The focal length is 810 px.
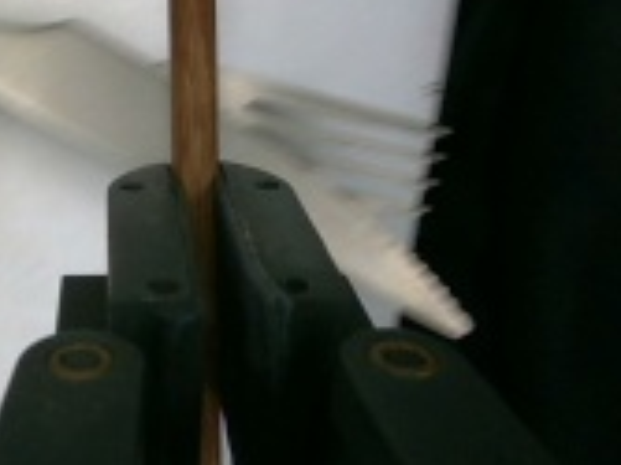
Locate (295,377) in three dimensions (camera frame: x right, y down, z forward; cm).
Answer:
(-0.2, 1.4, 7.8)

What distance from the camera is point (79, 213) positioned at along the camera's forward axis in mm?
162

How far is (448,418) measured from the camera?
0.067 m

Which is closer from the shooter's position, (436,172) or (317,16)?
(317,16)

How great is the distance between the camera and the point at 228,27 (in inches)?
6.84

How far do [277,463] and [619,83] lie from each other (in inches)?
7.35

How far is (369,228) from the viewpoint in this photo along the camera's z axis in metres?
0.162

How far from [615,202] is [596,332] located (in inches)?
1.33

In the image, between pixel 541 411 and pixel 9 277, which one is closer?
pixel 9 277

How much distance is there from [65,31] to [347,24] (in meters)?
0.066

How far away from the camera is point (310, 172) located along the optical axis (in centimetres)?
16.3

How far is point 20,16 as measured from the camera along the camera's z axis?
0.514ft

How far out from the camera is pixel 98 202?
164mm

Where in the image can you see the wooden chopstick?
(191, 9)

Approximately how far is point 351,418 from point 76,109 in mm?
96

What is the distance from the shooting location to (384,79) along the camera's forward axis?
18.8 centimetres

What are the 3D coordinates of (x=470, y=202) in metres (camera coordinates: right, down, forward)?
(0.040, -0.008, 0.228)
